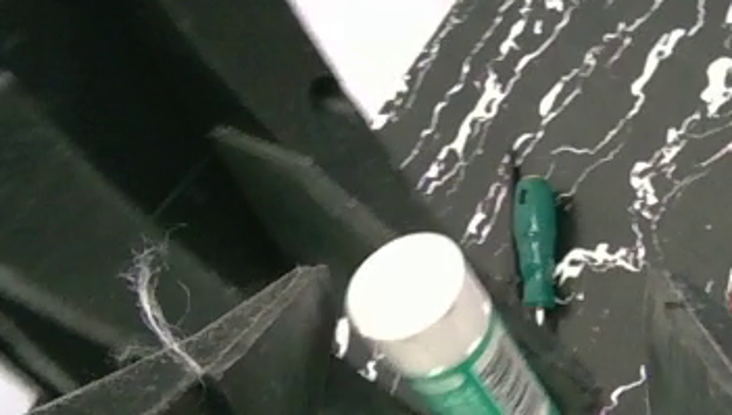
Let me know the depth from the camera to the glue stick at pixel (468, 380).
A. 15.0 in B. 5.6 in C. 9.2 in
B
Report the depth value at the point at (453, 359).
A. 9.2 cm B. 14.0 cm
B
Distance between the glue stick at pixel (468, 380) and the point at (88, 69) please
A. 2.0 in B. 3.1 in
B
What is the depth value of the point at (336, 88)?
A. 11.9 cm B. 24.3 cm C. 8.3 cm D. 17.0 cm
D
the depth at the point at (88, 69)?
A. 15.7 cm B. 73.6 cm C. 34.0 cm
A
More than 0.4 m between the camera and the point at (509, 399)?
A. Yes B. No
B
